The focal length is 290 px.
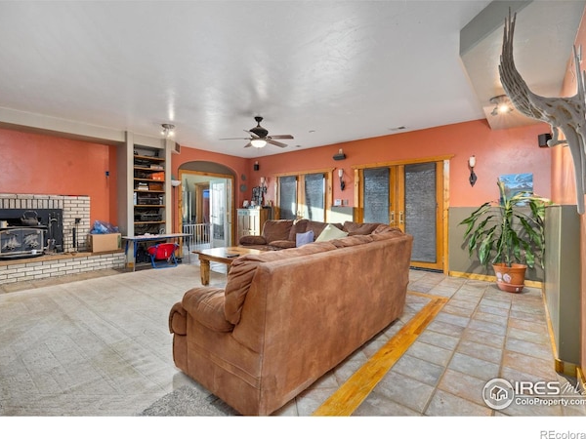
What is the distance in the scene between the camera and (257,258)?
1560mm

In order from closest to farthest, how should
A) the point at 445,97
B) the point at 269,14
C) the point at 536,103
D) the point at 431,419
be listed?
1. the point at 431,419
2. the point at 536,103
3. the point at 269,14
4. the point at 445,97

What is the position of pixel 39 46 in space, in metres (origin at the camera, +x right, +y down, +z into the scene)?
(-2.35, -1.61, 2.64)

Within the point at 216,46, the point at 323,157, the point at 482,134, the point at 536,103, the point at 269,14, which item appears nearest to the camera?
the point at 536,103

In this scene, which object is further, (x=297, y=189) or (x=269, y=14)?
(x=297, y=189)

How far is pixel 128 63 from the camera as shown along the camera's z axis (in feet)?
9.77

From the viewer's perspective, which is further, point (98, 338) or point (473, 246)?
point (473, 246)

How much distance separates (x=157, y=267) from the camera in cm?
556

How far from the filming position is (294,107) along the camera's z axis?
433 centimetres

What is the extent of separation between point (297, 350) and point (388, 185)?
190 inches

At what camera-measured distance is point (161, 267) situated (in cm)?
558

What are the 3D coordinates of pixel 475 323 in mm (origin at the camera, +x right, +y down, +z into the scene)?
(1835, 1048, 2914)

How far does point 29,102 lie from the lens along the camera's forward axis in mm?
4073

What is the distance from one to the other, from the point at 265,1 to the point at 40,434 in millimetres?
2776

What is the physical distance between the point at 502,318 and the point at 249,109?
165 inches

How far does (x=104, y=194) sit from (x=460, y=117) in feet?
22.6

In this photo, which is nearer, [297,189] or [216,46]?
[216,46]

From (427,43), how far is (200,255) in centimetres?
374

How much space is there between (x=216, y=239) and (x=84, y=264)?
12.6 feet

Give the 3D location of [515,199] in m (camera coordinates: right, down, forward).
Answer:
(3.02, -0.27, 3.94)

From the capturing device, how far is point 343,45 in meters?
2.66

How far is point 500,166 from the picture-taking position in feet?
15.4

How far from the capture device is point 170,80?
3379 millimetres
